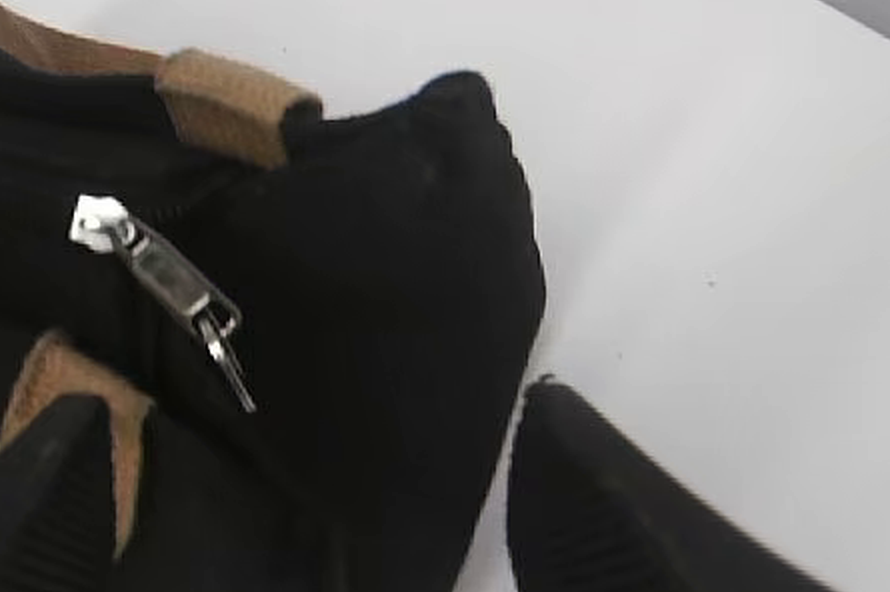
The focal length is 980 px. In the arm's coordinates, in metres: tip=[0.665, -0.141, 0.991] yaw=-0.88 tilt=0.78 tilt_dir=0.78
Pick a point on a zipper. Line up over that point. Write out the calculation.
Zipper: at (171, 285)
Where the gripper would land: (362, 567)
Error right in the image ≈ -0.027 m
Error up in the image ≈ 0.038 m
Image right, in the arm's axes = (cos(yaw), sin(yaw)) = (cos(-0.88), sin(-0.88)) = (0.637, -0.771)
Image up, in the arm's axes = (-sin(yaw), cos(yaw)) = (0.771, 0.637)
Move = error right × image right + error up × image up = -0.027 × (0.637, -0.771) + 0.038 × (0.771, 0.637) = (0.012, 0.045) m
Target = tip + move = (0.665, -0.141) + (0.012, 0.045) = (0.677, -0.096) m
Length of the move = √(0.012² + 0.045²) = 0.047 m
Lined up to begin with (within 0.02 m)? 0.047 ≥ 0.02, so no
